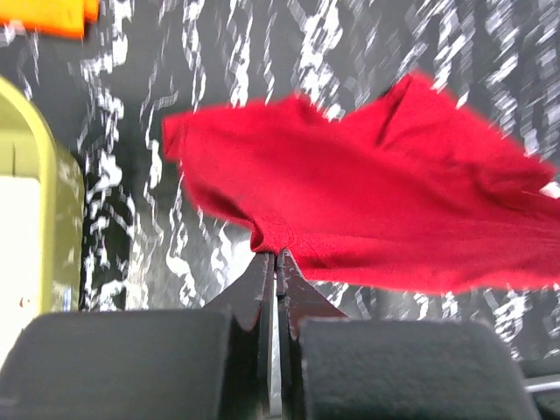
How far is the spot at pixel (54, 270) from me, looking through this camera (centimeters)?
Answer:
Approximately 26.2 cm.
What's the distance between the spot at pixel (426, 158) and the spot at pixel (131, 41) (centimeters)?
Answer:
Just about 42.4 cm.
Please compute the straight-line distance between the spot at pixel (204, 297) and the spot at pixel (503, 16). (Unit: centimeters)
Answer:
Somewhere around 66.4 cm.
